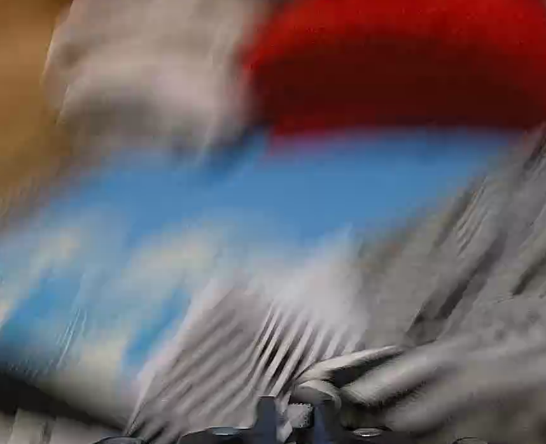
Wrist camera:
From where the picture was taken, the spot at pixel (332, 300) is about 40.7 centimeters away.
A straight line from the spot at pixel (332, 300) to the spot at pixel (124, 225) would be 44.4 centimeters long.
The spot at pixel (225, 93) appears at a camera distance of 86.8 centimeters.
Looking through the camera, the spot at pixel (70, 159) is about 120.4 centimeters away.
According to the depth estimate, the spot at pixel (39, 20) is 109.1 centimeters from the camera.
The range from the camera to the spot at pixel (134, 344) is 44.6 centimeters.
